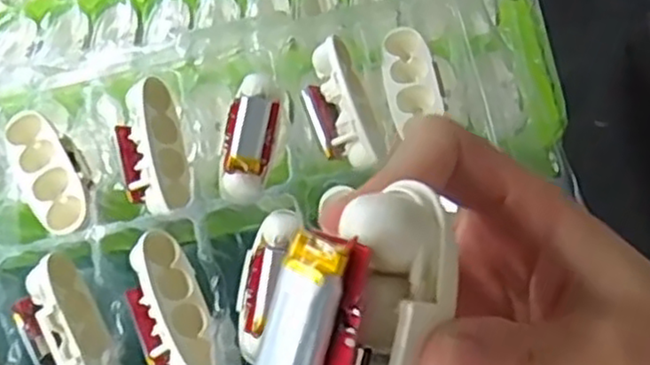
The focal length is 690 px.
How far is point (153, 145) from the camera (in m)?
0.31
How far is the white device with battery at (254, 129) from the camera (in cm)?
31.1
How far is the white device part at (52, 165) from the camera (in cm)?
30.9
